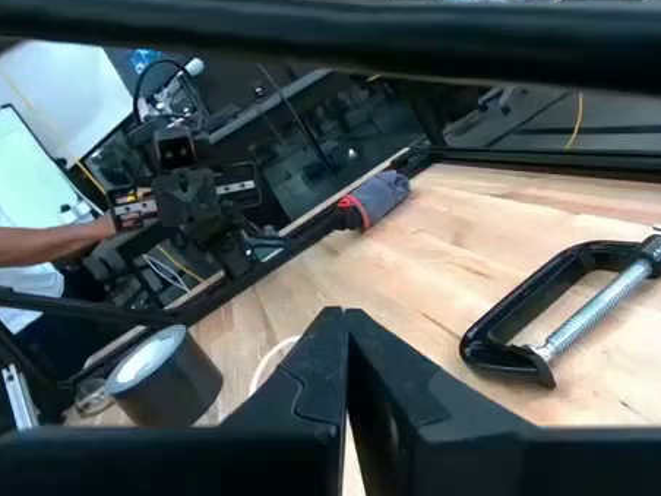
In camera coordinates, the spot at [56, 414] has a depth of 27.7 inches.
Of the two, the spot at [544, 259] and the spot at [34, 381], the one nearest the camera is the spot at [544, 259].
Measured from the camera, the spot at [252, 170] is 24.4 inches away.
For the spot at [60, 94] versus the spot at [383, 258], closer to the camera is the spot at [383, 258].
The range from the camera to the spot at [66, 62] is 123.4 inches.
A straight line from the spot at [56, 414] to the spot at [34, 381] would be 2.5 inches long.
